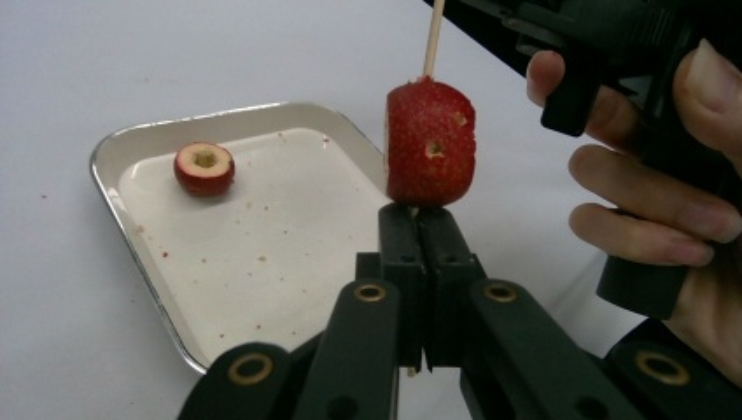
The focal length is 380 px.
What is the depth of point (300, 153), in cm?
24.7
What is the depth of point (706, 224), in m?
0.110
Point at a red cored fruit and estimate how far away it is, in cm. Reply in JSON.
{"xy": [205, 161], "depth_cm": 20.0}
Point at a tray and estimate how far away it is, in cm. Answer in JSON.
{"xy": [244, 254], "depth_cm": 18.5}
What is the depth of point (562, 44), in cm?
13.6
